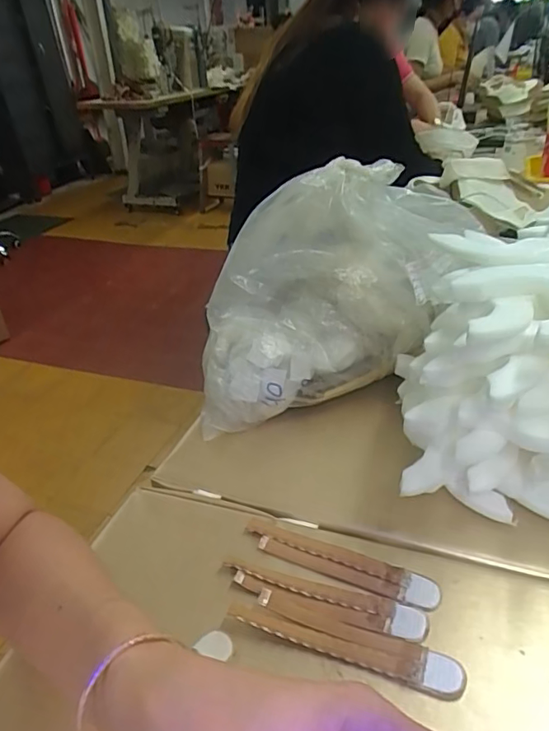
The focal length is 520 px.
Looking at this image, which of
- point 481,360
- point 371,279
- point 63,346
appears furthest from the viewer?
point 63,346

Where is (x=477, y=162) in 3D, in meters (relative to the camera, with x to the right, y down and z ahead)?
(0.292, -0.292, 0.749)

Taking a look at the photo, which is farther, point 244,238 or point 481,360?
point 244,238

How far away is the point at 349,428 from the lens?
0.54 metres

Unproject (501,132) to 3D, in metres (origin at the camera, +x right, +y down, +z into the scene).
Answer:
(0.663, -0.680, 1.525)

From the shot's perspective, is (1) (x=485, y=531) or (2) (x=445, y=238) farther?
(2) (x=445, y=238)

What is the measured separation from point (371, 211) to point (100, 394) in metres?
1.56

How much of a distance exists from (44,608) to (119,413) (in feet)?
5.15

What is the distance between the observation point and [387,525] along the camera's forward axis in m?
0.44

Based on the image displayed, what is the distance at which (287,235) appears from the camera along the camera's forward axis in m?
0.56

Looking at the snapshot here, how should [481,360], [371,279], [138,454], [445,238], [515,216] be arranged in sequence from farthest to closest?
[138,454], [515,216], [371,279], [445,238], [481,360]

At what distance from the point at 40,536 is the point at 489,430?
1.086ft

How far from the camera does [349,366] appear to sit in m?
0.55

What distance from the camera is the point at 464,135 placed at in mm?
1282

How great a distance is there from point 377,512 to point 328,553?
0.07 metres

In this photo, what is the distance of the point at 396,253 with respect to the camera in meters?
0.50

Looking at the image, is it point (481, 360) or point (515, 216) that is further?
point (515, 216)

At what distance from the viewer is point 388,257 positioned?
512 mm

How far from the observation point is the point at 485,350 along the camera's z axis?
0.38 m

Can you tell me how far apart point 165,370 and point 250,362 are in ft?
5.66

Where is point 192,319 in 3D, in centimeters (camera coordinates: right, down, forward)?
(-35.0, -19.5, 222.8)

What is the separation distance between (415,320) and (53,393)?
167.3 cm

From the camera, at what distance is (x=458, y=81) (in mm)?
1801
